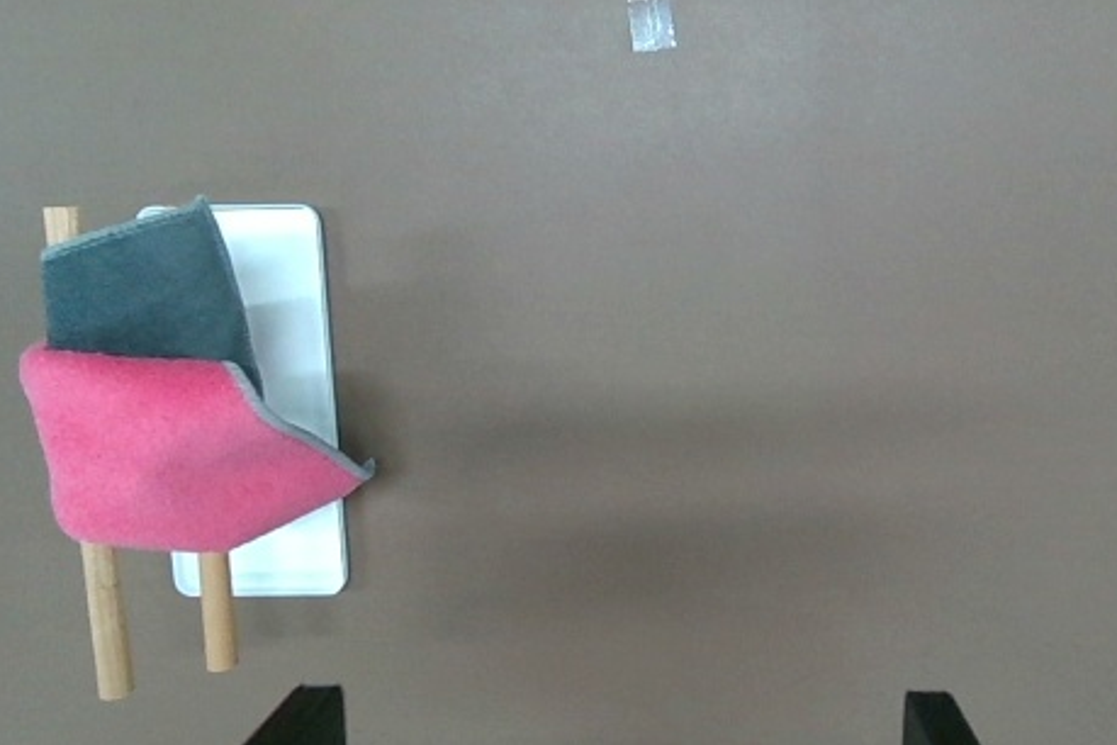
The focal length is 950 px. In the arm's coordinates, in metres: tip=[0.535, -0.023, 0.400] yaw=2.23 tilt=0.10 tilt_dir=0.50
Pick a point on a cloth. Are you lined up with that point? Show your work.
Cloth: pixel (156, 437)
Going straight down, the gripper lands at: (682, 329)
Offset right in the image ≈ -0.240 m
Offset up in the image ≈ -0.023 m
Image right, in the arm's axes = (cos(yaw), sin(yaw)) = (cos(2.23), sin(2.23)) = (-0.612, 0.790)
Image up, in the arm's axes = (-sin(yaw), cos(yaw)) = (-0.790, -0.612)
Move = offset right × image right + offset up × image up = -0.240 × (-0.612, 0.790) + (-0.023) × (-0.790, -0.612) = (0.165, -0.176) m
Target = tip + move = (0.535, -0.023) + (0.165, -0.176) = (0.700, -0.199) m
Length of the move = √(0.165² + (-0.176)²) = 0.241 m
Lined up (within 0.02 m)? 0.241 ≥ 0.02, so no
